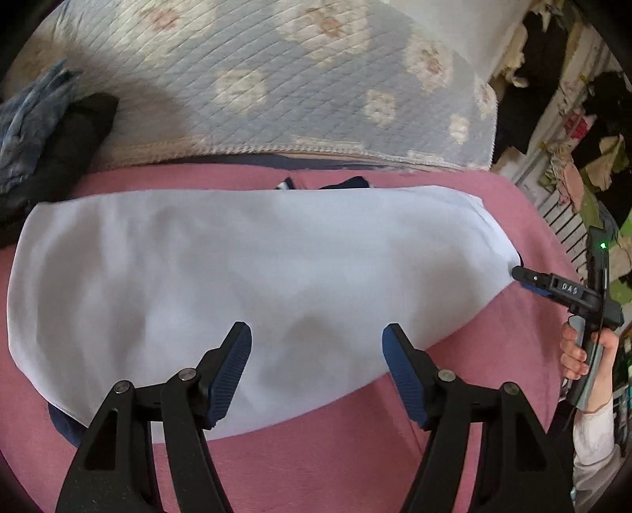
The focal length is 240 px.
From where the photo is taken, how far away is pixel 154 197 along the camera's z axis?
6.14 inches

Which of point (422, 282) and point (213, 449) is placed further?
point (422, 282)

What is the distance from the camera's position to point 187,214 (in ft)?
0.55

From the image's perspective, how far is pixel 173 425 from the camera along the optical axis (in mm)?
48

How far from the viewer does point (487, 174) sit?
519 mm

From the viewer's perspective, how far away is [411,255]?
0.737 feet

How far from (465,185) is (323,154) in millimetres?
371

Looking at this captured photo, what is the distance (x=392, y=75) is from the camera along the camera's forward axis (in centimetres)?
37.6

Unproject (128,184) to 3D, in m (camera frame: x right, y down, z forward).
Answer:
(-0.223, -0.096, 0.217)

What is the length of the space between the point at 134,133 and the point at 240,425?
398 mm

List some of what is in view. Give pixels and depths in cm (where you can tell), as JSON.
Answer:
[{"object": "white garment", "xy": [245, 276]}, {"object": "quilted floral cover", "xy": [277, 79], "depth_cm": 31.7}, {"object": "pink blanket", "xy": [356, 454], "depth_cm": 12.9}]

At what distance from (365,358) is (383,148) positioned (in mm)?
436

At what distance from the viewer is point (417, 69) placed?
37.5 centimetres

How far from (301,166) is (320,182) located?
0.178 ft

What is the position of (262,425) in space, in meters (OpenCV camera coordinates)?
(-0.033, 0.103, 0.128)

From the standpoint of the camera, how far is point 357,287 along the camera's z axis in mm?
192

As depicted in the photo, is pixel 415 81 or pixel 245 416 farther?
pixel 415 81

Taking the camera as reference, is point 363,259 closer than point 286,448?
No
